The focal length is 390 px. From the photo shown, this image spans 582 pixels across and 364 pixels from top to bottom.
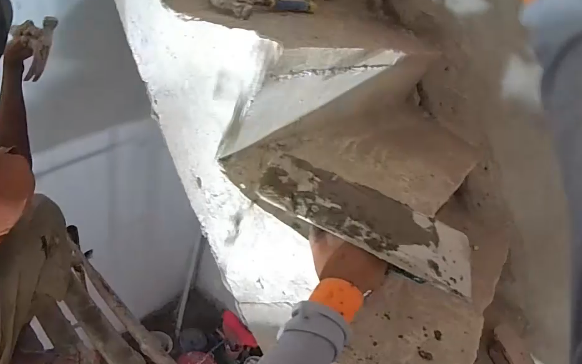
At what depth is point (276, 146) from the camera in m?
0.667

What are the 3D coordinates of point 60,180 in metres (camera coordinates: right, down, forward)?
(-1.152, -0.027, 1.672)

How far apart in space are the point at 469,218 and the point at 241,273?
2.558ft

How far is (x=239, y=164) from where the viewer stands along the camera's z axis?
0.580m

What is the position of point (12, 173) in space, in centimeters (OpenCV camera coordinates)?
(-40.5, -2.2, 45.3)

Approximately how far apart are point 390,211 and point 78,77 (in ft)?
4.712

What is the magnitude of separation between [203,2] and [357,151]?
1.361 ft

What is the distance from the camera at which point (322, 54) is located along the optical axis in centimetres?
52.9

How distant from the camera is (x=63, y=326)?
82.0cm

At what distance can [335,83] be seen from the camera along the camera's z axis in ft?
2.101

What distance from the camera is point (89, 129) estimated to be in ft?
5.127

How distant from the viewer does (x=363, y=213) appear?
1.513ft

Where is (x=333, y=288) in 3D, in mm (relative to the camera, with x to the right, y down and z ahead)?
(49, 121, 425)

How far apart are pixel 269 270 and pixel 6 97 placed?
66.6cm

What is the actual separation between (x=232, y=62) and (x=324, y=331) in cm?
34.8

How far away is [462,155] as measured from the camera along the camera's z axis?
99.2cm

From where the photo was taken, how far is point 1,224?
45.1 centimetres
